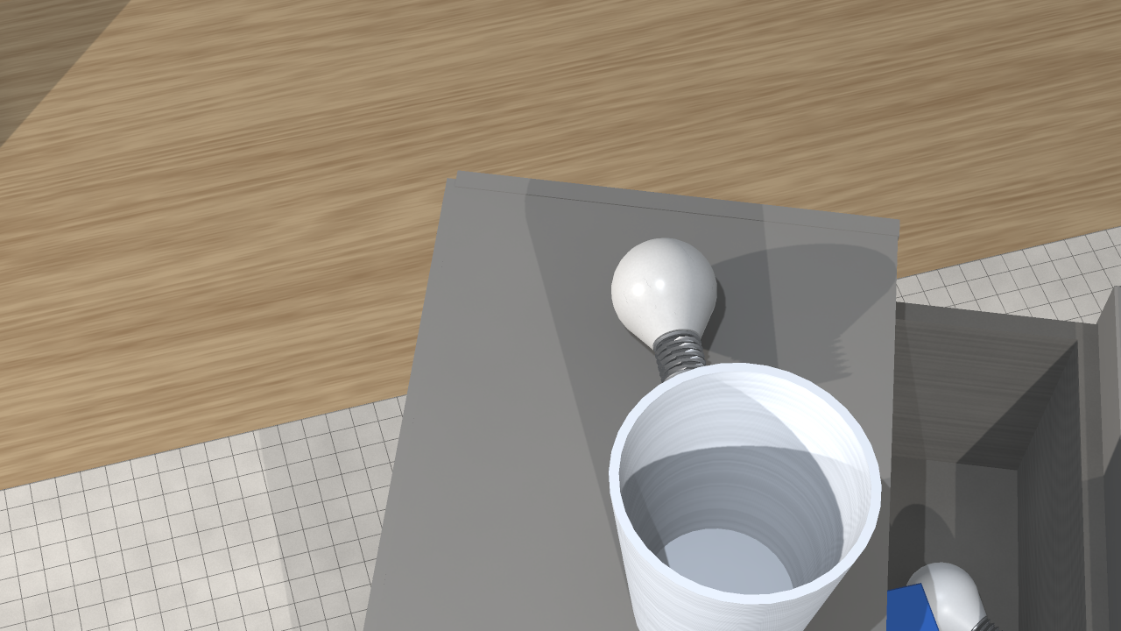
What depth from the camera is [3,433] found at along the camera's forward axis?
2.142 meters

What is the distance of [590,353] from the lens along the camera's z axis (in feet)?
2.333

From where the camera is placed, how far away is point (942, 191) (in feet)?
7.730

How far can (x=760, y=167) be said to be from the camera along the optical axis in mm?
2368

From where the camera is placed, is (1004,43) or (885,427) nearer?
(885,427)

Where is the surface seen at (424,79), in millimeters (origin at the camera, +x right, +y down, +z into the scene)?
(-167, -289, 2427)

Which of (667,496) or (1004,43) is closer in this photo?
(667,496)

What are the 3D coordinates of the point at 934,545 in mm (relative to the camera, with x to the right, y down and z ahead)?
(156, 96, 829)

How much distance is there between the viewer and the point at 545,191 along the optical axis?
749 mm

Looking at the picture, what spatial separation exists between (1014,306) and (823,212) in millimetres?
539

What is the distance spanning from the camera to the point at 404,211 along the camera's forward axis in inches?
91.24

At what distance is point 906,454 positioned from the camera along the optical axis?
33.43 inches

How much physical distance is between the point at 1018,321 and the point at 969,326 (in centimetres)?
2.0

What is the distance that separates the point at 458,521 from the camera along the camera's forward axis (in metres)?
0.673

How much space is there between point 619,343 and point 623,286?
0.096 feet

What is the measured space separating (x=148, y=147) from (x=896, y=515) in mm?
1672

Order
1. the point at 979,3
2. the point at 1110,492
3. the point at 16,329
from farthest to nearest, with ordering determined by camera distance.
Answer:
the point at 979,3 > the point at 16,329 > the point at 1110,492

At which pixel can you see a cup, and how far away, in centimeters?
(739,499), 65.6 centimeters
